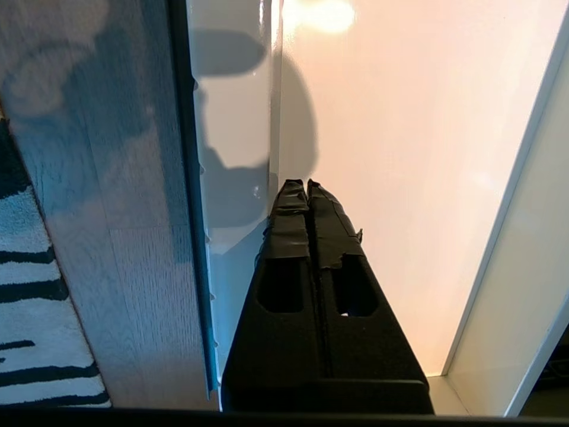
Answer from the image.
Prompt: Which is closer to the camera if you compare point (189,305) and point (38,272)? Use a full sentence.
Response: Comparing point (189,305) with point (38,272), the nearer to the camera is point (38,272).

Prompt: I want to know how far point (57,153) is from the camera. Use a full sentence.
Response: Point (57,153) is at a depth of 18.8 inches.

Prompt: Depth difference? point (181,240) vs. point (154,47). Use a full sentence.
Response: Along the viewing axis, point (181,240) lies beyond point (154,47) by 5.4 inches.

Prompt: Tell which is farther away: point (73,92) or point (149,270). Use a full sentence.
Response: Between point (73,92) and point (149,270), the one lying at greater depth is point (149,270).

Prompt: Could you tell me how far apart point (181,240) and point (189,305) really are? Use a full sentence.
Response: Point (181,240) and point (189,305) sit about 5.2 inches from each other.

